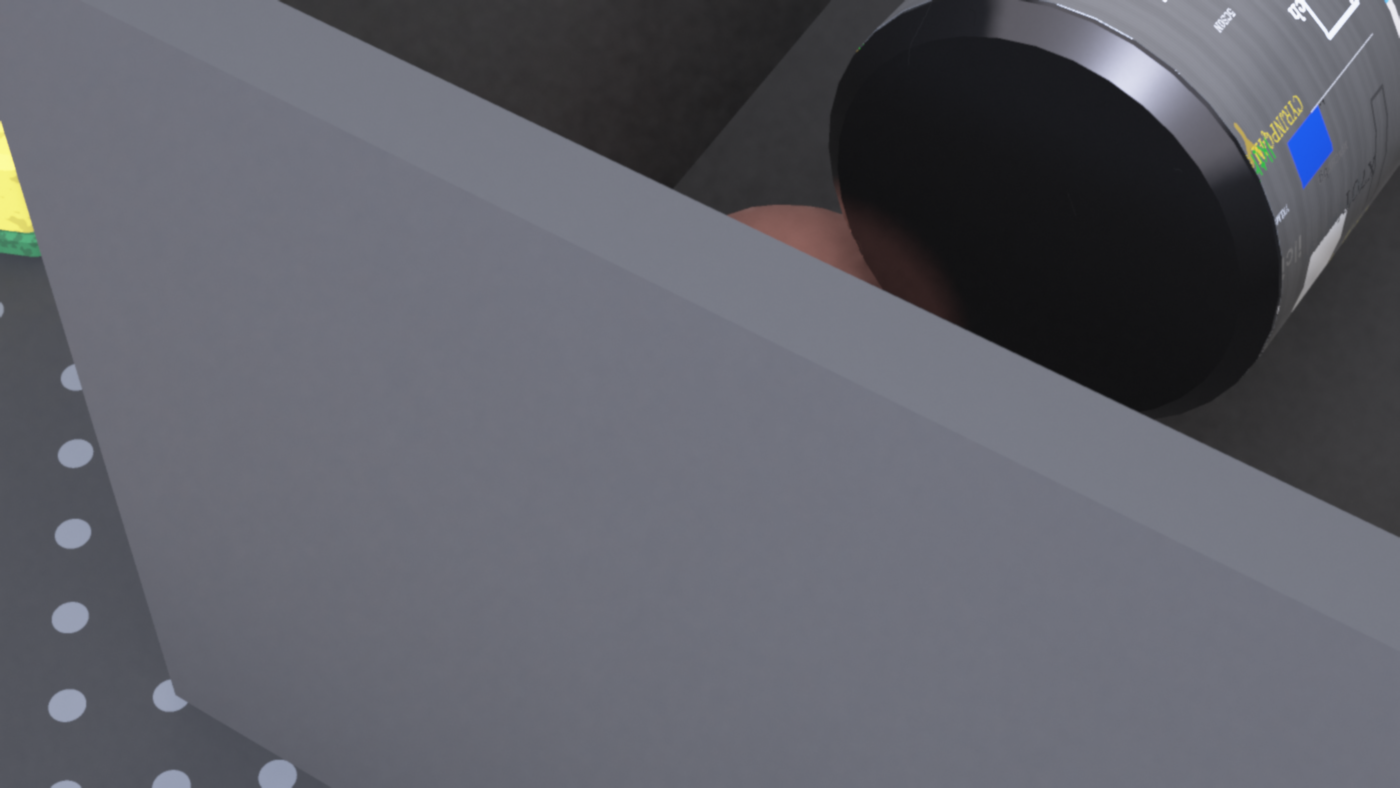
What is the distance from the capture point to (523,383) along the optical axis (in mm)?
289

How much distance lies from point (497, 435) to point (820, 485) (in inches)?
1.89

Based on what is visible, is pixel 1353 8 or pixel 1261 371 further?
pixel 1261 371

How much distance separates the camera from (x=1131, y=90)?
35.1cm

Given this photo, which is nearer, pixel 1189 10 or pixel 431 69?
pixel 1189 10

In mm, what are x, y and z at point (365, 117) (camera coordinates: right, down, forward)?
(-35, -29, 274)

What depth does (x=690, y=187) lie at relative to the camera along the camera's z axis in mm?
489

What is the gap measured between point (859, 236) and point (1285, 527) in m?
0.162

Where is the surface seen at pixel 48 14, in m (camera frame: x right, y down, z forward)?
(-0.073, -0.043, 0.290)

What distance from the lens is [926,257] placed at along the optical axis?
1.287 feet

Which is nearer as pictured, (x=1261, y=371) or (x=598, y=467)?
(x=598, y=467)

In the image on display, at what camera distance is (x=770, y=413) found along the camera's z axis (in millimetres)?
266

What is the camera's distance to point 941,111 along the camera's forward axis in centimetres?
37.2

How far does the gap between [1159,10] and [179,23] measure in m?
0.142

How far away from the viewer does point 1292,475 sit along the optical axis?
0.451 m

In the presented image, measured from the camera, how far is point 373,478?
1.075 ft

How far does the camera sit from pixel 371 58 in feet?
0.914

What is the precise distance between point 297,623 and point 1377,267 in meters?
0.219

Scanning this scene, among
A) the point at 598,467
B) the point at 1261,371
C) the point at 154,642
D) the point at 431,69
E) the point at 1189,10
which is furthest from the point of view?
the point at 1261,371

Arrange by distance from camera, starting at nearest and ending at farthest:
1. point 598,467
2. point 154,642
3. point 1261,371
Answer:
1. point 598,467
2. point 154,642
3. point 1261,371

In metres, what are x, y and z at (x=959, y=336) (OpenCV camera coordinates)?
(0.026, -0.006, 0.257)

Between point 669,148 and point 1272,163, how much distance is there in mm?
150

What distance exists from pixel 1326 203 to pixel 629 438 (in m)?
0.132
